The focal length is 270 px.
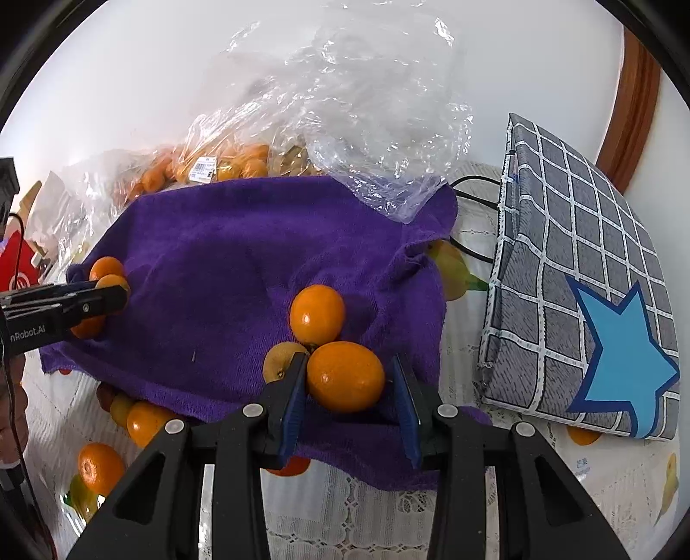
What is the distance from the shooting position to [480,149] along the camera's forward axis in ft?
1.095

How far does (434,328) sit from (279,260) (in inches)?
5.02

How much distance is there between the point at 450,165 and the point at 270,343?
178mm

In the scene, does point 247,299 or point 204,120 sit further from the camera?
point 204,120

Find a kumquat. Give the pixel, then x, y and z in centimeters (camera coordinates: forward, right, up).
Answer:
(345, 375), at (10.1, -0.2, -3.2)

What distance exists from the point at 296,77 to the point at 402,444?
14.85 inches

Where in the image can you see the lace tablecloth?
(366,516)

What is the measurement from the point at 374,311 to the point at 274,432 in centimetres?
10.9

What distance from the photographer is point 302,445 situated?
100 mm

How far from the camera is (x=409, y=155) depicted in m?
0.197

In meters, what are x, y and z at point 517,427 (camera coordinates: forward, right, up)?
(0.065, 0.053, -0.043)

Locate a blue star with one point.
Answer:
(583,301)

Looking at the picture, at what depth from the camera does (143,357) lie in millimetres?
150

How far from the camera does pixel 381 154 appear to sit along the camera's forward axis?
0.699ft

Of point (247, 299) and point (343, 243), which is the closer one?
point (247, 299)

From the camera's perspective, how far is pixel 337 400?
0.100 meters

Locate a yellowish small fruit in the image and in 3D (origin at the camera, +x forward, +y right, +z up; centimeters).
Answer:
[279,359], at (12.7, -3.5, -3.3)

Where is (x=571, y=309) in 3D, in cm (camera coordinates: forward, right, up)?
(14.6, 16.4, -1.2)

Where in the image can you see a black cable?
[469,251]

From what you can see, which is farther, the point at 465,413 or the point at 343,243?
the point at 343,243

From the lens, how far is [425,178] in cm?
18.3

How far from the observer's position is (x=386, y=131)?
0.208 m
